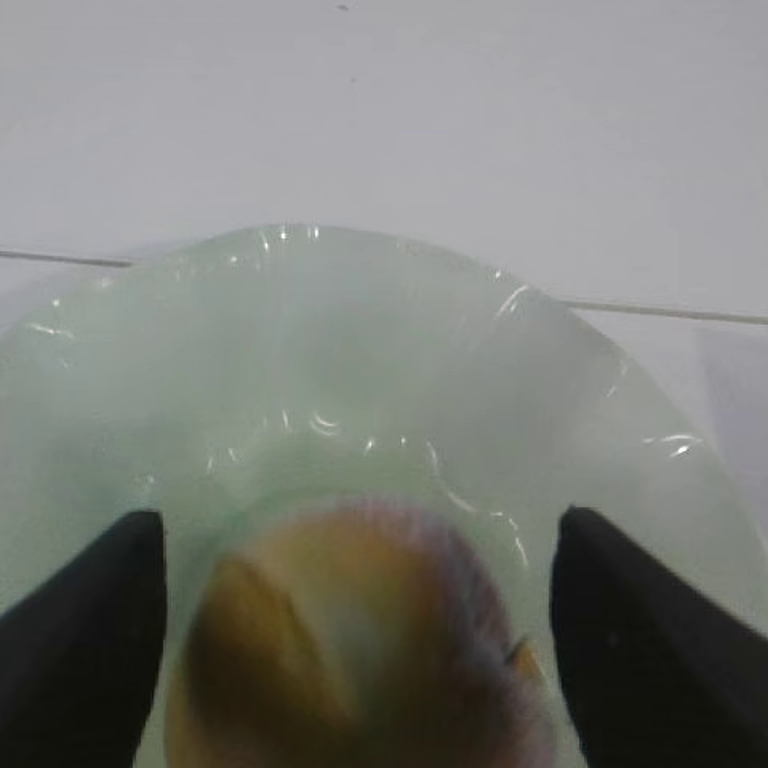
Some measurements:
| sideways alignment to the plate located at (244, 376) | left: 1.4 in |
| remaining TCP advance to the plate | 4.8 in |
